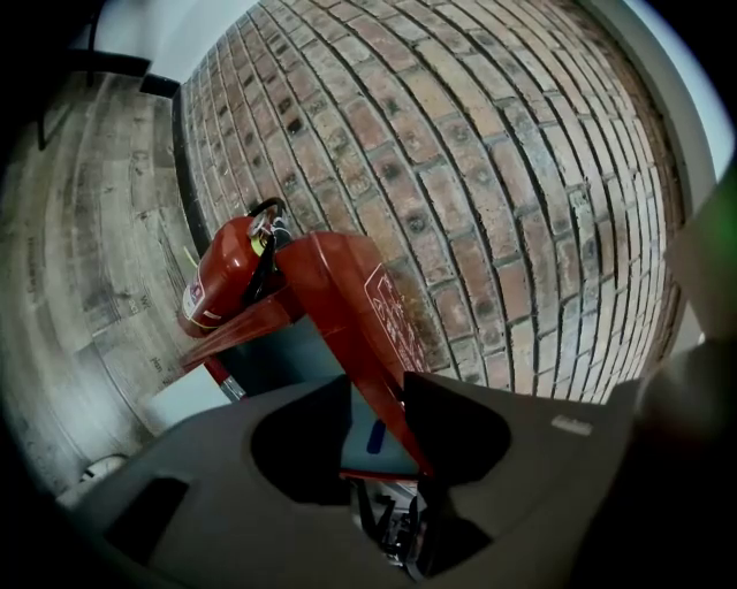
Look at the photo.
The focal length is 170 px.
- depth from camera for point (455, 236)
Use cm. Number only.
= 25.3
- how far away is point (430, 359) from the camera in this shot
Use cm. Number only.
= 34.3
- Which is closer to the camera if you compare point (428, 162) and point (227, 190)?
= point (428, 162)
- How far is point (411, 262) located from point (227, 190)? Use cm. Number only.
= 49.3
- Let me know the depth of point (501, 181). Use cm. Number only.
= 20.4
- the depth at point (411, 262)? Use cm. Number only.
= 28.7
